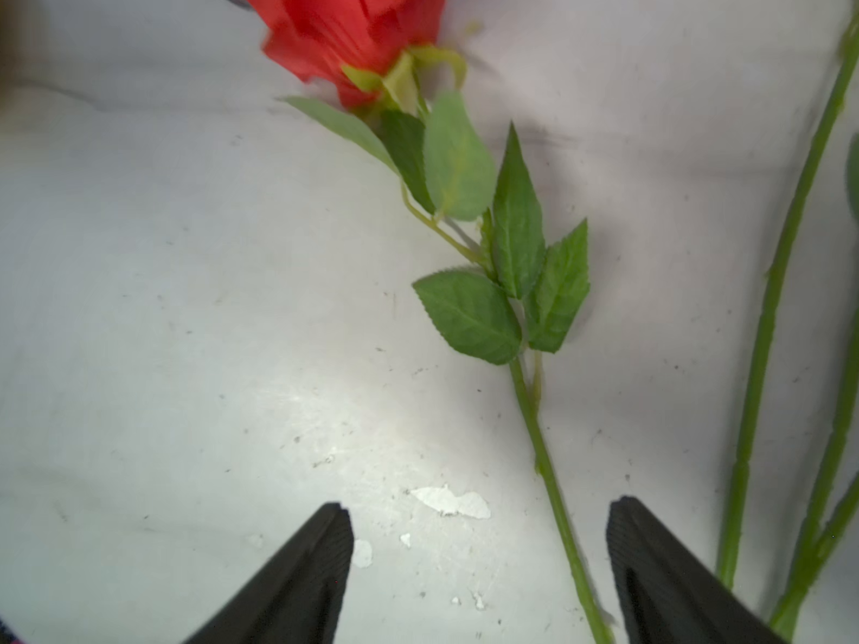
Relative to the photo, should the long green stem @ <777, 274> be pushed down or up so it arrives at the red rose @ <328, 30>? up
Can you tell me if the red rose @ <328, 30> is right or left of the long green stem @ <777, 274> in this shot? left
